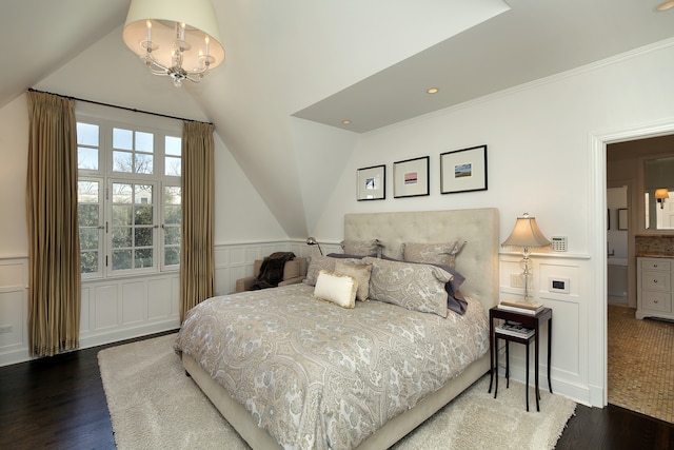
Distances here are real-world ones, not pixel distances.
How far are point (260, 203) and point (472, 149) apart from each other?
3214 millimetres

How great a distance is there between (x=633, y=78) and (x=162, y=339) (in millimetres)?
4920

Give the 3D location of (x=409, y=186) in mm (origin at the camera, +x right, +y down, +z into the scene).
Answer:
(801, -433, 3562)

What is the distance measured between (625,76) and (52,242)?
5.14 m

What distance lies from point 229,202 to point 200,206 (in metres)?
0.49

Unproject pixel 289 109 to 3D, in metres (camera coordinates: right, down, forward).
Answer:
(-0.49, -1.19, 3.30)

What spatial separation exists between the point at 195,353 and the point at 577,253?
302cm

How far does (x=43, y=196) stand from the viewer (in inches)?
125

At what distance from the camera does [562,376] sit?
8.33 ft

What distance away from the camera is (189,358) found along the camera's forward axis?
2.64 metres

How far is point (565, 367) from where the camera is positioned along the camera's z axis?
253 cm

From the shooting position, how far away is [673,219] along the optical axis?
14.5ft

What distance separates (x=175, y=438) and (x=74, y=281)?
236 cm

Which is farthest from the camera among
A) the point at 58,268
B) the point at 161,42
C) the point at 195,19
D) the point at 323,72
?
the point at 58,268

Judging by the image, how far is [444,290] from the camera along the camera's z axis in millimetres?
2572

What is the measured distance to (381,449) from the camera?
179cm

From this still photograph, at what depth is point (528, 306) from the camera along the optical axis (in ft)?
8.02

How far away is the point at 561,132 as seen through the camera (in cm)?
254

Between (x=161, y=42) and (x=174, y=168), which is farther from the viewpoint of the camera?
(x=174, y=168)

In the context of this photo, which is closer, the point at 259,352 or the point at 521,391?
the point at 259,352

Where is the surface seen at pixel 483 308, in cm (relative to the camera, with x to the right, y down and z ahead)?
(129, 73, 283)

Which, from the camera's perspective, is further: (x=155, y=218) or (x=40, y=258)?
(x=155, y=218)

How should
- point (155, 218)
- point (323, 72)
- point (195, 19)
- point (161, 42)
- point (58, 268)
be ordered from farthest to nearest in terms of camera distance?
point (155, 218) → point (58, 268) → point (323, 72) → point (161, 42) → point (195, 19)
